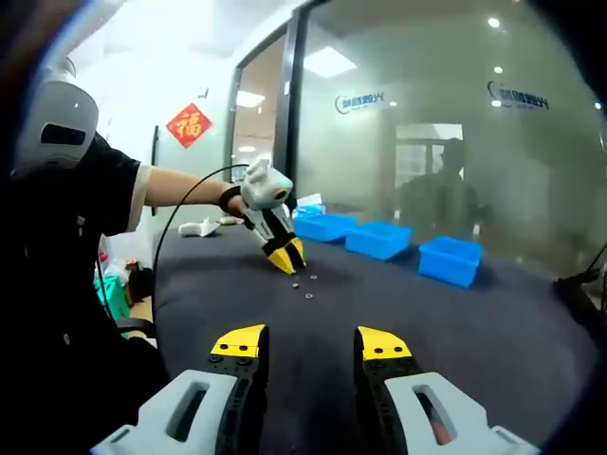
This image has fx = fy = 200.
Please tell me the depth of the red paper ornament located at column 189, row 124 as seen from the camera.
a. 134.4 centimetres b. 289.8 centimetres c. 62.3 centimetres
a. 134.4 centimetres

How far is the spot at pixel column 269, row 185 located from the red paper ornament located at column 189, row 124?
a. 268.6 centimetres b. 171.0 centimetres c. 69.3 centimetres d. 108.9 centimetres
b. 171.0 centimetres

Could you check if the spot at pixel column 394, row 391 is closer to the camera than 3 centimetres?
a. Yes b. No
b. No

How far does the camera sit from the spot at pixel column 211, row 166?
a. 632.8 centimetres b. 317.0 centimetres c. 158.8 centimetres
c. 158.8 centimetres

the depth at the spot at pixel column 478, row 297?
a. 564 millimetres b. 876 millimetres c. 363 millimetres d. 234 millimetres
d. 234 millimetres

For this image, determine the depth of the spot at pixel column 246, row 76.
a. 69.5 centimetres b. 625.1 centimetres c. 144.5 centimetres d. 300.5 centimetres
c. 144.5 centimetres

